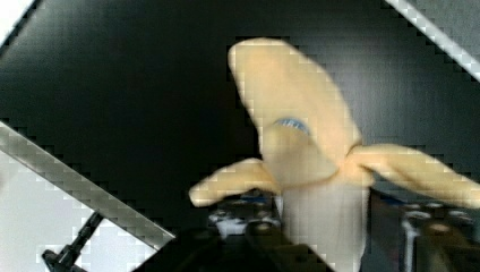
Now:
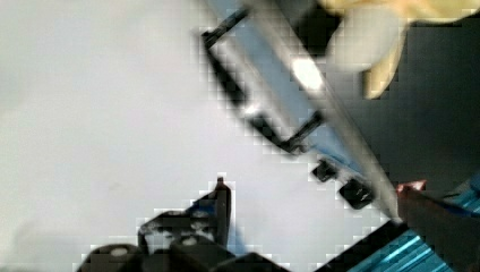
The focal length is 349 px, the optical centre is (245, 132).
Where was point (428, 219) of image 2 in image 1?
on the gripper
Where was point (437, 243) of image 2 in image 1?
on the gripper
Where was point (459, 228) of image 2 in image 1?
on the gripper
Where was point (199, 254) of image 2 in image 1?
on the gripper
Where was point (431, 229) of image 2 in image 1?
on the gripper
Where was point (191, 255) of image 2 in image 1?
on the gripper
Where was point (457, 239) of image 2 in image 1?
on the gripper
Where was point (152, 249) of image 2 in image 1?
on the gripper
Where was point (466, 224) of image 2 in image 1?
on the gripper
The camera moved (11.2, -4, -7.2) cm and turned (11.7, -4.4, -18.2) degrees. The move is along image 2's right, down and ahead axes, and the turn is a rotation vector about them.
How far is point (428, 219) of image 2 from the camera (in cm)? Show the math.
Same point in image 1: it moves with the camera, so can't triangulate
Depth ≈ 14.6 cm
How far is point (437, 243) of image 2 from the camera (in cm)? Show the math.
Same point in image 1: it moves with the camera, so can't triangulate
Depth ≈ 13.6 cm
